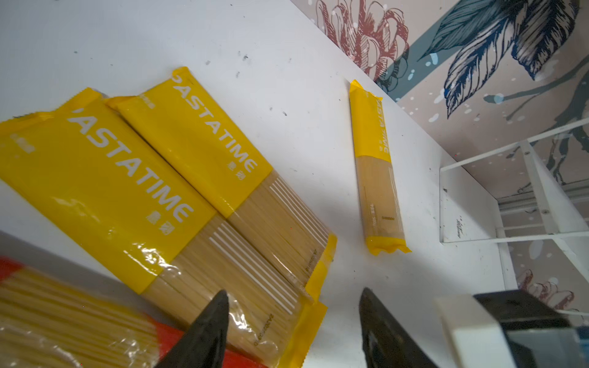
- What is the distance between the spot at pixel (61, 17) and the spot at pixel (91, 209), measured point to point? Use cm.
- Approx. 19.5cm.
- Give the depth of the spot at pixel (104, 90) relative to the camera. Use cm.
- Approx. 20.3cm.
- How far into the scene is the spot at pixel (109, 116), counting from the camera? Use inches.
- Approx. 7.1in.
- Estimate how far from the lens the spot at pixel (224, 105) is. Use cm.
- Approx. 26.9cm.
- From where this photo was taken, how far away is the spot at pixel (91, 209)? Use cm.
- Approx. 15.4cm.
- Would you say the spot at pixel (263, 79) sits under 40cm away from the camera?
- Yes.
